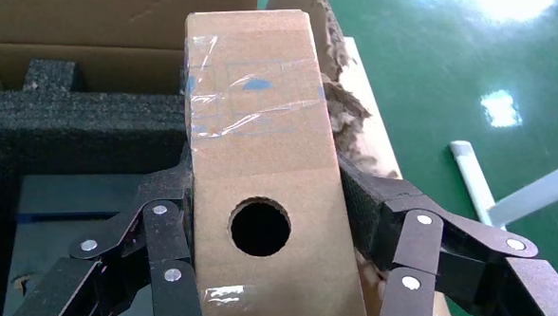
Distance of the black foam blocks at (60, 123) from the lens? Approx. 34.0cm
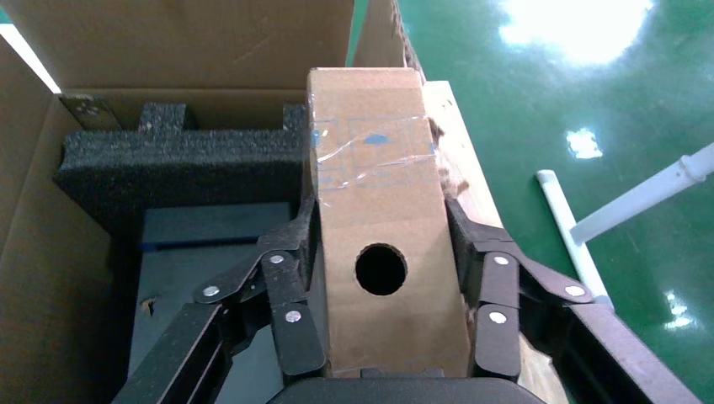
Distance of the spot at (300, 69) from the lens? Approx. 38.1cm
